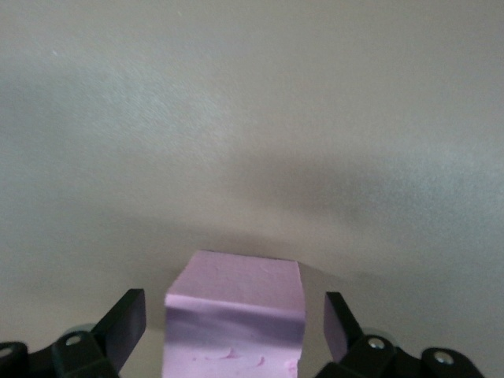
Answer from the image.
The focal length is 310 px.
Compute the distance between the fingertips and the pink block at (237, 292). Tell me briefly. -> About 0.027m.
